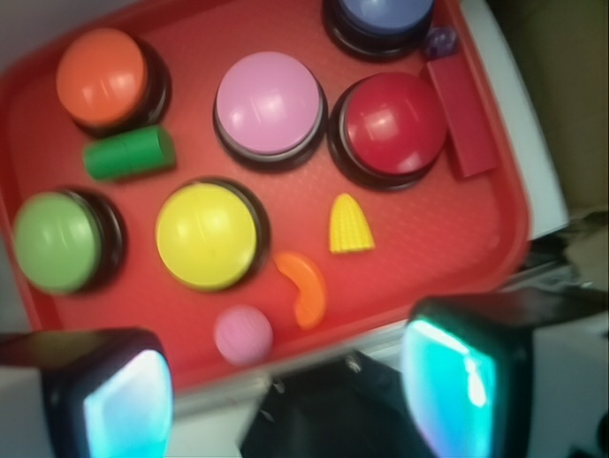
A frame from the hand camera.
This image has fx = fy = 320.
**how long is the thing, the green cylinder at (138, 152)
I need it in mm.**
66 mm

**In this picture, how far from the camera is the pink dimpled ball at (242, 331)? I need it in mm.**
223 mm

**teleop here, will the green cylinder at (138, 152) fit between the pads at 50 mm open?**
yes

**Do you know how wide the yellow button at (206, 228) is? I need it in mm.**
71 mm

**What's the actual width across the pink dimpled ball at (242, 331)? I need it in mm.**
41 mm

